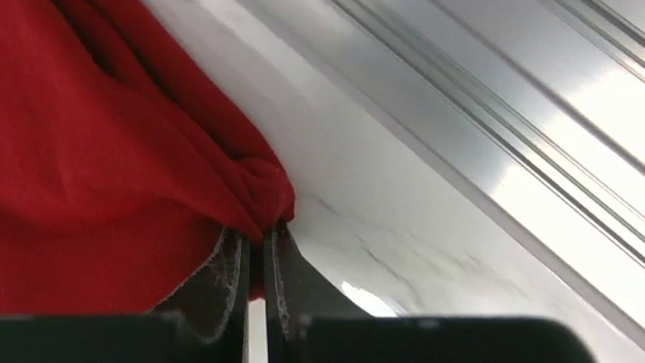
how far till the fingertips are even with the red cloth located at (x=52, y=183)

1.9 cm

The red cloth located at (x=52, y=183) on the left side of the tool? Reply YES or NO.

YES

